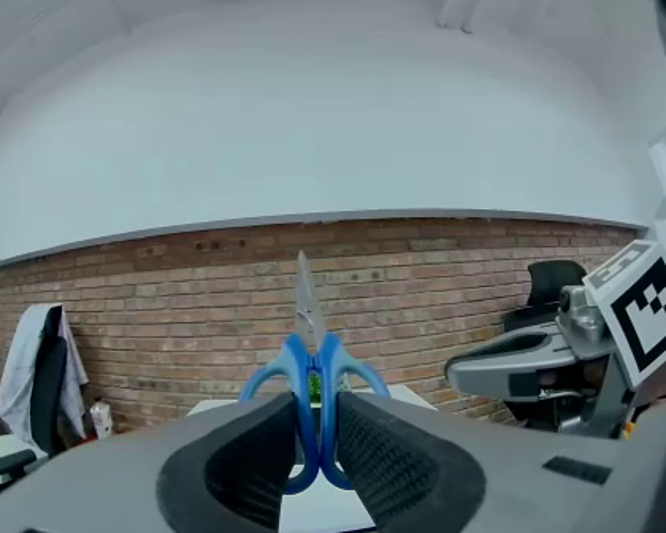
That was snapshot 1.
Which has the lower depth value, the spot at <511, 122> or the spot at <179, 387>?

the spot at <179, 387>

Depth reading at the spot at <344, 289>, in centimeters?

97.6 cm

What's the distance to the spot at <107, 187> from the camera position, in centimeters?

81.2 cm

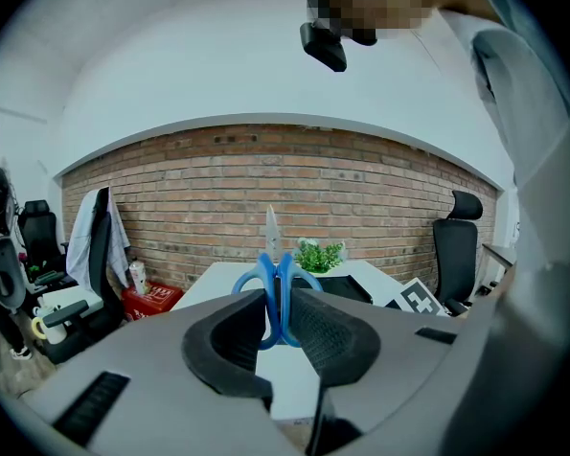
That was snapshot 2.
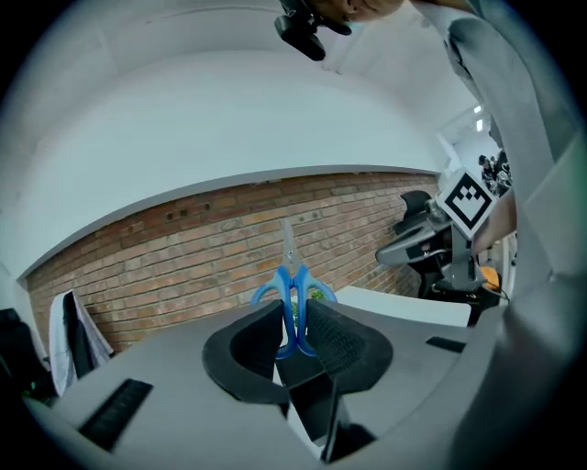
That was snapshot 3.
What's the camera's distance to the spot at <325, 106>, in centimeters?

75.6 cm

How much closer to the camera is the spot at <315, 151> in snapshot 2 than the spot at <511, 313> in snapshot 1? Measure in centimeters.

24.2 cm

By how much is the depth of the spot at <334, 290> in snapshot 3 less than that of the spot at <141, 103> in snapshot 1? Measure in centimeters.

13.9 cm

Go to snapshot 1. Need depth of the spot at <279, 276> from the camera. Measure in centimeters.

96.2 cm

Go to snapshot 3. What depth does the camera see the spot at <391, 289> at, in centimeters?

90.5 cm

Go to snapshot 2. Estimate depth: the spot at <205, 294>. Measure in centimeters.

43.0 cm

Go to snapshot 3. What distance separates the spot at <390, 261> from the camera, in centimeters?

20.0 cm

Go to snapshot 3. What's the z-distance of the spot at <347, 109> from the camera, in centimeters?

82.6 cm

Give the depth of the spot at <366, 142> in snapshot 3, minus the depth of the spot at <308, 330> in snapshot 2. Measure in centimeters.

75.7 cm

